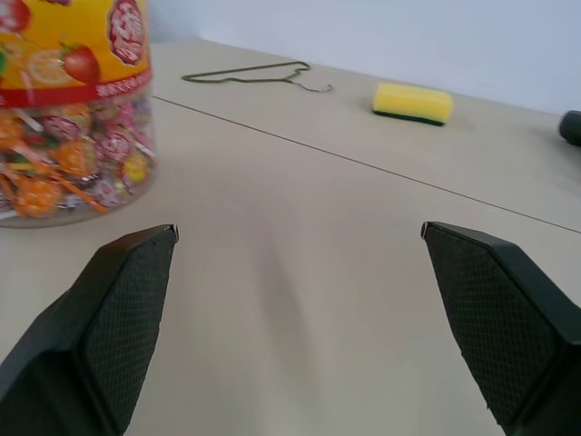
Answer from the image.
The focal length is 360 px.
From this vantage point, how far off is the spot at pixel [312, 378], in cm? approximately 15.3 cm
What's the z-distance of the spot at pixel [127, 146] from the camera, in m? approximately 0.231 m
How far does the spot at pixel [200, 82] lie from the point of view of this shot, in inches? approximately 20.1 in
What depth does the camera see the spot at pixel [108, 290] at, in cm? approximately 6.4 cm
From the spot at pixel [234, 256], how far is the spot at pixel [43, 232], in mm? approximately 124 mm
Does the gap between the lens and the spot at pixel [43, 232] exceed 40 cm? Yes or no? no
